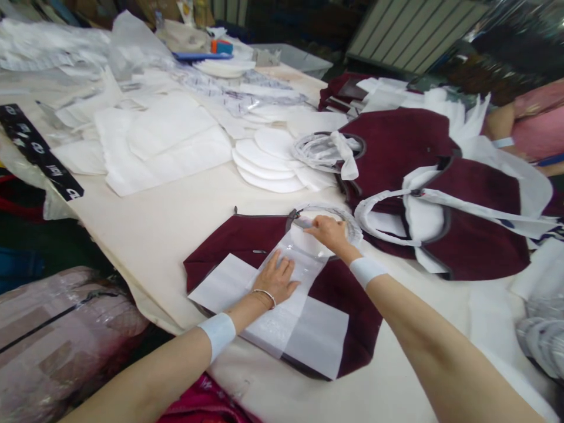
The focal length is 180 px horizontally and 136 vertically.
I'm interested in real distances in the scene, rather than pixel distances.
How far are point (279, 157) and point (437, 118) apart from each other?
0.572m

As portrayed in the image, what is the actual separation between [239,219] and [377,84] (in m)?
0.995

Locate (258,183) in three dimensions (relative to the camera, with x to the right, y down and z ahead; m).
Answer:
(-0.086, -0.133, 0.642)

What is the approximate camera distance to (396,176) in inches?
25.75

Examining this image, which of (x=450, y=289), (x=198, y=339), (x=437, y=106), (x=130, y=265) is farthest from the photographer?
(x=437, y=106)

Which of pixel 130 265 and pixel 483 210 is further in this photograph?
pixel 483 210

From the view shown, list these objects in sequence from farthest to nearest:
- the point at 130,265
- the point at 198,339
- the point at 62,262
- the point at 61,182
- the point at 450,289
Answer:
the point at 62,262, the point at 450,289, the point at 61,182, the point at 130,265, the point at 198,339

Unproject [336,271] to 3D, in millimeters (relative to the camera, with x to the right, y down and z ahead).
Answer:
(142, 212, 518)

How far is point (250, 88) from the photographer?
992 mm

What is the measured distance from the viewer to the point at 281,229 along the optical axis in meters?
0.539

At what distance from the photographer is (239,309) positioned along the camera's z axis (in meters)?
0.349

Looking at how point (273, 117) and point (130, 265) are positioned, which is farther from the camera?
point (273, 117)

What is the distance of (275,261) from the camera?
0.475m

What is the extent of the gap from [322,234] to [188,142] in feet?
1.898

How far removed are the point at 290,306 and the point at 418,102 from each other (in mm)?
1073

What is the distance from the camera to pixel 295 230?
0.547m

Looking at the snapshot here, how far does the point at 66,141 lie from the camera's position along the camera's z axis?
513mm

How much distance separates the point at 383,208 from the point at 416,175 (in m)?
0.162

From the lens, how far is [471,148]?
79.8 cm

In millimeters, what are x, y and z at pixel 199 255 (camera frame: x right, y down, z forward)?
(-205, 145, 434)

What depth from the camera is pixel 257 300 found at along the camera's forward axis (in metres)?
0.382

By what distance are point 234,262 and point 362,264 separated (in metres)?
0.282

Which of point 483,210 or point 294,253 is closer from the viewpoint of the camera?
point 294,253
